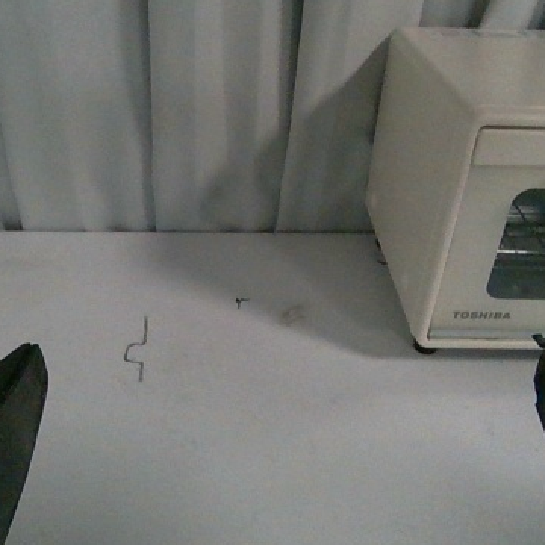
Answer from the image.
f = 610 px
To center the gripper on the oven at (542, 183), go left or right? right
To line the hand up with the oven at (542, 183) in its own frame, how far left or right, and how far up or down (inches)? right 7.2 inches; down 3.6 inches
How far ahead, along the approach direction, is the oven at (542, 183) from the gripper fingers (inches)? 9.7 inches
